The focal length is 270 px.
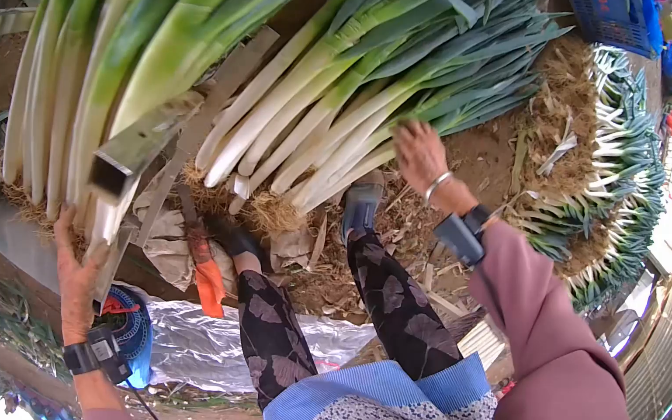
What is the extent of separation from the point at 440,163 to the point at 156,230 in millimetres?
553

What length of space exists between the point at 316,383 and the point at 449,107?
59.6 cm

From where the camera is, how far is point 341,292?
36.32 inches

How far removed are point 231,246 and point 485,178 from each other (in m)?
0.81

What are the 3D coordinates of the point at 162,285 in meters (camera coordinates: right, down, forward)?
(-0.535, 0.235, 0.683)

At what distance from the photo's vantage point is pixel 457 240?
0.30 m

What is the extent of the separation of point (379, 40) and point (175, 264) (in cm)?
60.3

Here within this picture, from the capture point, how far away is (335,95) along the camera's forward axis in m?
0.41

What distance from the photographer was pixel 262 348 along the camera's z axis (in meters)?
0.43

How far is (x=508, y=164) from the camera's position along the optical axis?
82.2cm

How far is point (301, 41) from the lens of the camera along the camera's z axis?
34.0 centimetres

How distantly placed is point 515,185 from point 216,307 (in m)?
1.08

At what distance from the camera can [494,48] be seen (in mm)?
441

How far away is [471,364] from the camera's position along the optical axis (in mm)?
302

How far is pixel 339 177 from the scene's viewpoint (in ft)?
1.83

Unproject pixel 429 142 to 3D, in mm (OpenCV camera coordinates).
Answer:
(144, -103, 387)

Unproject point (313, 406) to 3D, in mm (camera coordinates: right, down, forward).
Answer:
(-31, 300, 329)
